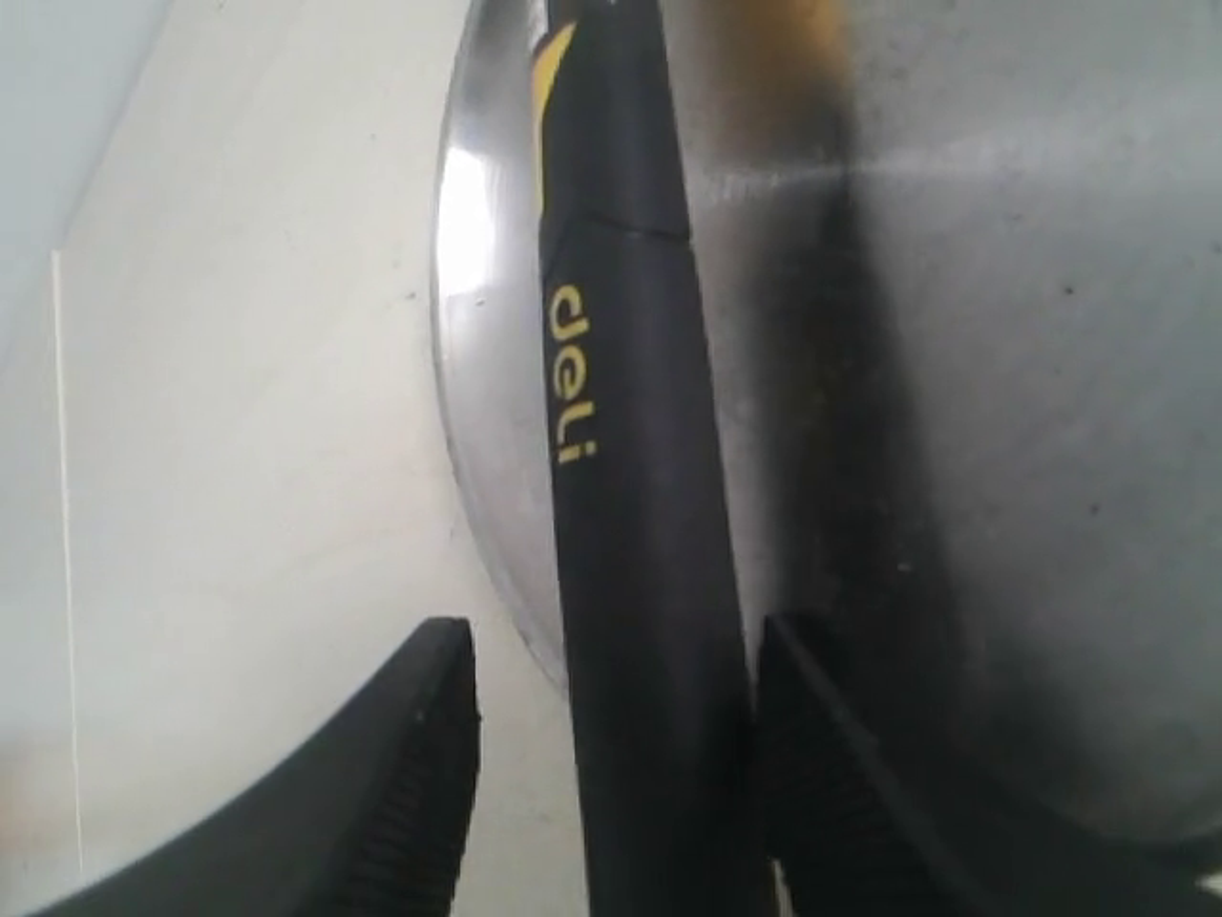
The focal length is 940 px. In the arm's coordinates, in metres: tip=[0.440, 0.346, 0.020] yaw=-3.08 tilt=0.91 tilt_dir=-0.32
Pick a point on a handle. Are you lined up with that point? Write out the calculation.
Handle: at (632, 478)
Spot straight below the gripper: (620, 688)
Error right in the image ≈ 0.002 m
Error up in the image ≈ 0.027 m
Image right, in the arm's axes = (cos(yaw), sin(yaw)) = (cos(-3.08), sin(-3.08)) = (-0.998, -0.062)
Image up, in the arm's axes = (-sin(yaw), cos(yaw)) = (0.062, -0.998)
Move = error right × image right + error up × image up = 0.002 × (-0.998, -0.062) + 0.027 × (0.062, -0.998) = (0.000, -0.027) m
Goal = tip + move = (0.440, 0.346) + (0.000, -0.027) = (0.440, 0.319) m
Distance to move = √(0.000² + (-0.027)²) = 0.027 m
Lined up (within 0.02 m)? 0.027 ≥ 0.02, so no
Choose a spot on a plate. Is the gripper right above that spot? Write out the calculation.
Plate: at (953, 383)
Spot straight below the gripper: (620, 688)
Error right in the image ≈ 0.020 m
Error up in the image ≈ 0.040 m
Image right, in the arm's axes = (cos(yaw), sin(yaw)) = (cos(-3.08), sin(-3.08)) = (-0.998, -0.062)
Image up, in the arm's axes = (-sin(yaw), cos(yaw)) = (0.062, -0.998)
Move = error right × image right + error up × image up = 0.020 × (-0.998, -0.062) + 0.040 × (0.062, -0.998) = (-0.017, -0.041) m
Goal = tip + move = (0.440, 0.346) + (-0.017, -0.041) = (0.423, 0.305) m
Distance to move = √((-0.017)² + (-0.041)²) = 0.044 m
Lined up (within 0.02 m)? 0.044 ≥ 0.02, so no
